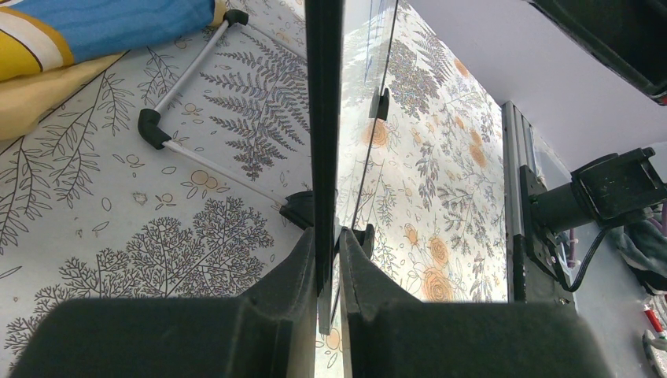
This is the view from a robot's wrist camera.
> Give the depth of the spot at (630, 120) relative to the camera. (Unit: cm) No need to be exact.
67
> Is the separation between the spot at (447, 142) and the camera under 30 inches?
yes
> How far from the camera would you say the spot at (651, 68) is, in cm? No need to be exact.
16
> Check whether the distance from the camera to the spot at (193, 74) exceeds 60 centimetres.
no
